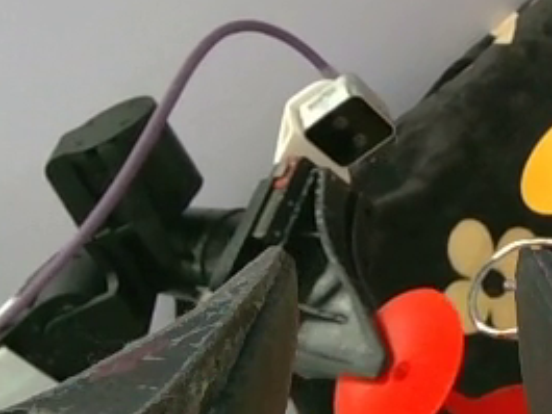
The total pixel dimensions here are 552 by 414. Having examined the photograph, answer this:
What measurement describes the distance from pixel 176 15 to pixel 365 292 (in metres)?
0.473

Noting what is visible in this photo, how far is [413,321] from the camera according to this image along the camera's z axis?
368 mm

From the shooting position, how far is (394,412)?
347 mm

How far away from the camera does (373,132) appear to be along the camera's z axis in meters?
0.460

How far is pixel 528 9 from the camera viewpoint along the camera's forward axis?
73.7 cm

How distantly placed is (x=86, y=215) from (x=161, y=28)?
0.362 m

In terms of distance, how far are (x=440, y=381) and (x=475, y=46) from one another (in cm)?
56.5

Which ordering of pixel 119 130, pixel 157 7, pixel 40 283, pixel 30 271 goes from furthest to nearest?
pixel 30 271 → pixel 157 7 → pixel 40 283 → pixel 119 130

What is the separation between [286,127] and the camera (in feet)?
1.509

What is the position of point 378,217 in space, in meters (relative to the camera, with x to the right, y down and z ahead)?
(0.092, 0.009, 0.733)

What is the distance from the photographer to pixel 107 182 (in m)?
0.470

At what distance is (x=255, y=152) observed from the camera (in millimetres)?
862

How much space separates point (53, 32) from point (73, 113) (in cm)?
8.0

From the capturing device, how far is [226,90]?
0.832 m

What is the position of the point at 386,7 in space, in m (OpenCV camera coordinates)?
(0.110, -0.201, 0.807)

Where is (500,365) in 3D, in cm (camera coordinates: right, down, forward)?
(19.5, 13.8, 69.9)

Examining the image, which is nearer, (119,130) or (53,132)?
(119,130)

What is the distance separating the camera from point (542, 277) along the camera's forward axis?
121 millimetres

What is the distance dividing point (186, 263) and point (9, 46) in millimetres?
411

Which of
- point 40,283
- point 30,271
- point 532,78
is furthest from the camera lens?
point 30,271

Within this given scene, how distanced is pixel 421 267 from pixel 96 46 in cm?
36.9

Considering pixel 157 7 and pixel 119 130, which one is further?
pixel 157 7

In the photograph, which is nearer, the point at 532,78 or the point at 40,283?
the point at 40,283
